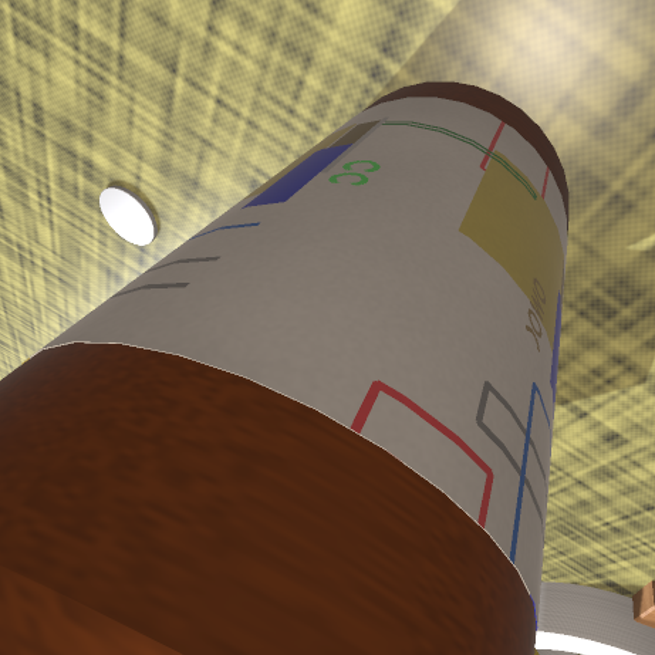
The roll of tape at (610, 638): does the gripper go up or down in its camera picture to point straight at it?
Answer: down
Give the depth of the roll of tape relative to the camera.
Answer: 8.1 inches
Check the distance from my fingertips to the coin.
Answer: 5.4 inches
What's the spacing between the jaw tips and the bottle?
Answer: 4.5 inches
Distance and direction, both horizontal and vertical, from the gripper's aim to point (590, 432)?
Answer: right by 2.8 inches, then up by 0.3 inches
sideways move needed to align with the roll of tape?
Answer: right by 4.0 inches
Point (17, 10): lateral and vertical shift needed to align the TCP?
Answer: left by 4.1 inches, then up by 5.2 inches
